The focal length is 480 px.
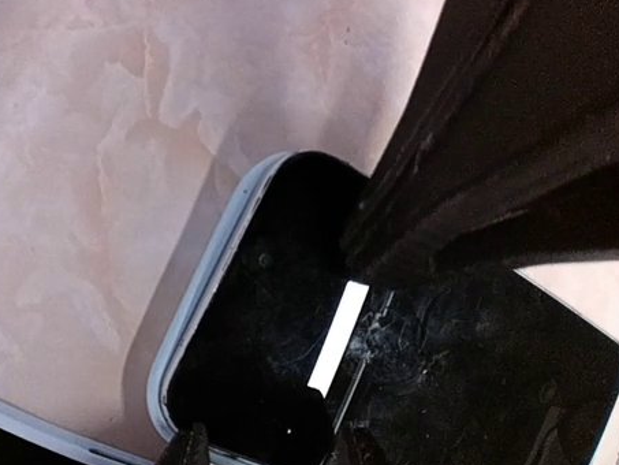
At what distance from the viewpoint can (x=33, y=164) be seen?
0.330 feet

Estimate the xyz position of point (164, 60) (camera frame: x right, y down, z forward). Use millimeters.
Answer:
(-37, -44, 116)

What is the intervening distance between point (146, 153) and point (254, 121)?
0.03 m

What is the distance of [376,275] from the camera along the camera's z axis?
0.10 meters

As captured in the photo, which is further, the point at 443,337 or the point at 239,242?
the point at 443,337

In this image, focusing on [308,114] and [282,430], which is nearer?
[282,430]

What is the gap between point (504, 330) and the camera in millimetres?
130

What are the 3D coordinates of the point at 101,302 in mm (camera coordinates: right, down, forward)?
(-47, 17, 103)

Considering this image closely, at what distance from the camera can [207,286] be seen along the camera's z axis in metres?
0.10

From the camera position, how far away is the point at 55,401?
3.78 inches

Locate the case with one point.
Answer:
(186, 305)

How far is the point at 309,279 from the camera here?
0.10 meters

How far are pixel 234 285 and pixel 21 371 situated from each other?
0.179ft

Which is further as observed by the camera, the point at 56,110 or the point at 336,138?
the point at 336,138

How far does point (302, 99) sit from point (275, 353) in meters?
0.07

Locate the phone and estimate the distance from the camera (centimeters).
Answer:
(498,415), 12.7 centimeters

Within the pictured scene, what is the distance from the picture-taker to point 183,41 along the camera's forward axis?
11.8 cm

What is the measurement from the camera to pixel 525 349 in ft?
0.44

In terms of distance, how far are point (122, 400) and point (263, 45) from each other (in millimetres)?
99
